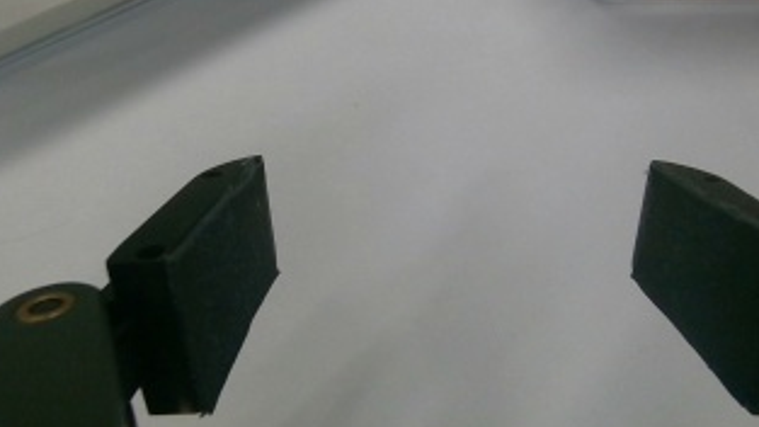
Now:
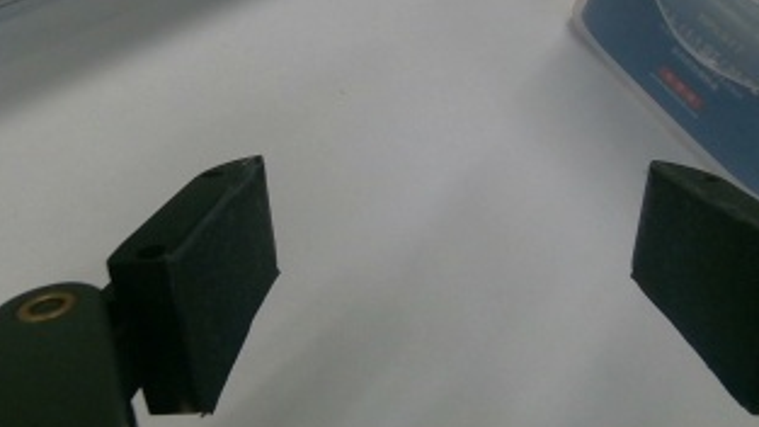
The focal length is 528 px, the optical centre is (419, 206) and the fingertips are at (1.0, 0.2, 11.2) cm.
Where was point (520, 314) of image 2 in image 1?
[524, 316]
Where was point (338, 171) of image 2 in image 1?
[348, 179]
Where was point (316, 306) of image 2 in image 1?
[324, 312]
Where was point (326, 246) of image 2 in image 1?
[334, 252]
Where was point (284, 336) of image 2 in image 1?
[295, 342]
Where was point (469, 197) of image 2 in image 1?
[473, 203]
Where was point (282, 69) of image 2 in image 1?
[300, 85]
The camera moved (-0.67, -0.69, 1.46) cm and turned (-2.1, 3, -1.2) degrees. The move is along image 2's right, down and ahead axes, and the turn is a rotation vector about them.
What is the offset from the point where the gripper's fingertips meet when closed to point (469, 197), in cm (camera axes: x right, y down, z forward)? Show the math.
Same point in image 1: (473, 203)
Lens distortion: small
Without the rotation = (473, 203) rotated by (2.1, -3, 1.2) degrees = (445, 185)
Parallax in x = 445 - 469 = -24 px
Pixels from centre = 445 - 419 = 26 px
Depth = (focal length · move right - pixels from centre · move ahead) / parallax = (528 · (-0.67) - 26 · 1.46) / (-24) = (-353.76 - 37.96) / (-24) = -391.72 / (-24) = 16.3 cm
Right of the camera = (x - centre x) · depth / focal length = (469 - 419) · 16.3 / 528 = 1.5 cm
Down from the camera = (y - centre y) · depth / focal length = (197 - 206) · 16.3 / 528 = -0.3 cm
Offset = (right, down, depth) - fingertips = (1.5, -0.3, 16.3) - (1.0, 0.2, 11.2) = (0.5, -0.5, 5.1) cm
Between the fingers? no
